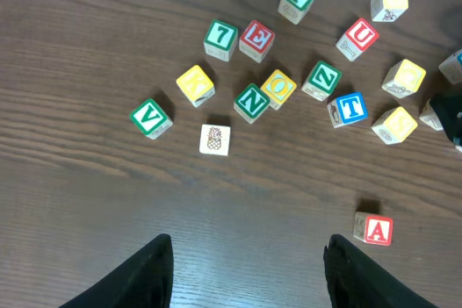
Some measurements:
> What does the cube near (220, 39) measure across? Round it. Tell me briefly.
My estimate is 0.03 meters.
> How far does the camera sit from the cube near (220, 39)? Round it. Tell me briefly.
The depth is 0.31 meters.
